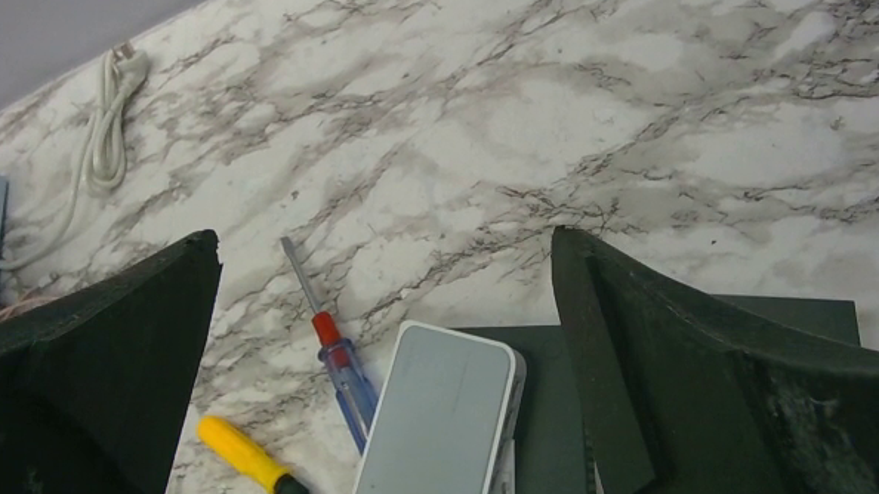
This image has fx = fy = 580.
How far is it, along the gripper's heading, from the fingertips to the yellow screwdriver handle (mm)? No need to be exact. Answer in JSON.
=> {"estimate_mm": 16}
can u tell if the yellow screwdriver handle is left or right of gripper
Answer in JSON.
=> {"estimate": "left"}
